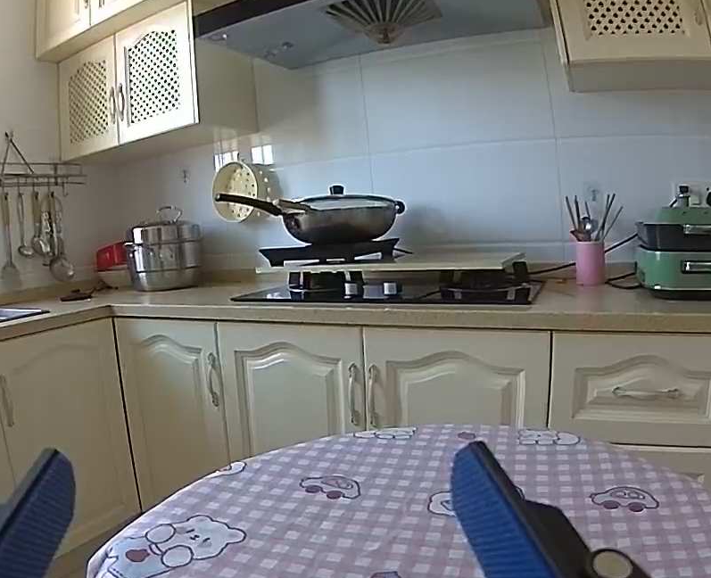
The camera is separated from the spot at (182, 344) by 1.43 m.
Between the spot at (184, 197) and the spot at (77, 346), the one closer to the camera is the spot at (77, 346).
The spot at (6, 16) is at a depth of 1.66 m.
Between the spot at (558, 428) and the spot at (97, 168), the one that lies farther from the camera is the spot at (97, 168).
